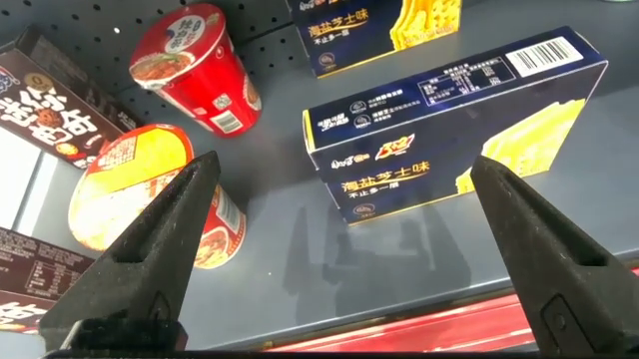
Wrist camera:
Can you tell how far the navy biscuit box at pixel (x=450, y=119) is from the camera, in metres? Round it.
Approximately 0.18 metres.
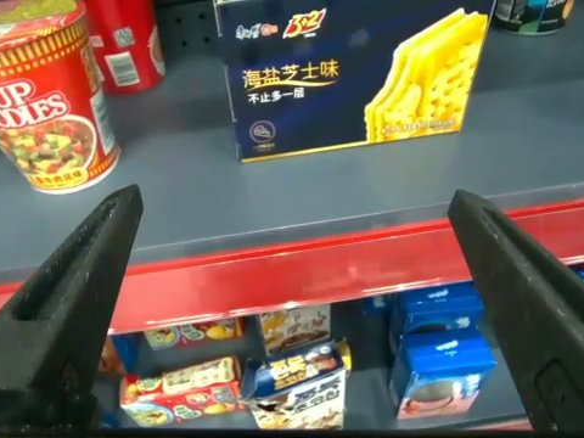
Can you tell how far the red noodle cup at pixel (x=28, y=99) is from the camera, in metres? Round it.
Approximately 0.21 metres.
